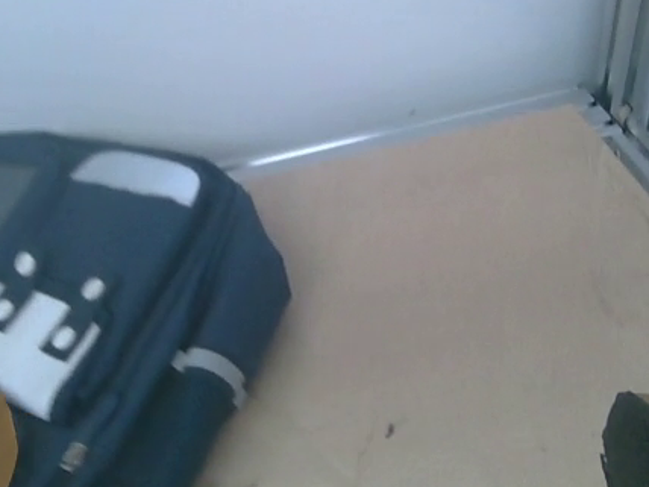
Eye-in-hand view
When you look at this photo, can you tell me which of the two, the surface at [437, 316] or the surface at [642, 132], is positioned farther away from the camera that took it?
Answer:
The surface at [642, 132]
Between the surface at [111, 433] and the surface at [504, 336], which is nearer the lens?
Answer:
The surface at [111, 433]
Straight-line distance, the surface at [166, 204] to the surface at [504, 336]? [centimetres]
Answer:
23.1 cm
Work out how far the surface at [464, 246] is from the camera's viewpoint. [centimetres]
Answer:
42.6 cm
